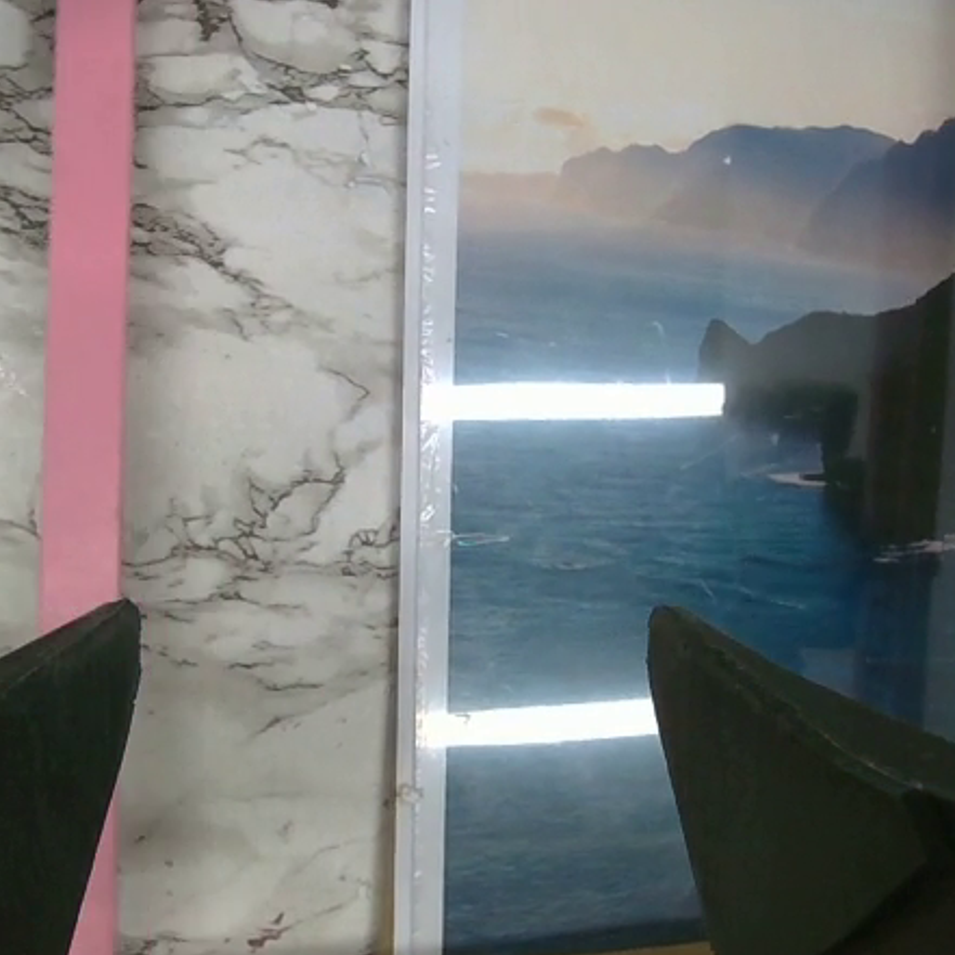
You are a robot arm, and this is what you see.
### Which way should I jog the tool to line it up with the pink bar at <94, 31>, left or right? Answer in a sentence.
With respect to the fingers, the pink bar at <94, 31> is located on the left.

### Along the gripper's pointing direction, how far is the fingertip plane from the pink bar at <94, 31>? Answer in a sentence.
Along the gripper's pointing direction, the pink bar at <94, 31> lies ahead of the fingertips by 17.4 centimeters.

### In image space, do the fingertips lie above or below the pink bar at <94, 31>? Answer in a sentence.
In the picture, the fingertips are below the pink bar at <94, 31>.

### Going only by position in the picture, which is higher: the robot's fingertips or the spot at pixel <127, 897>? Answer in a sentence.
In the picture, the robot's fingertips appear higher than the spot at pixel <127, 897>.

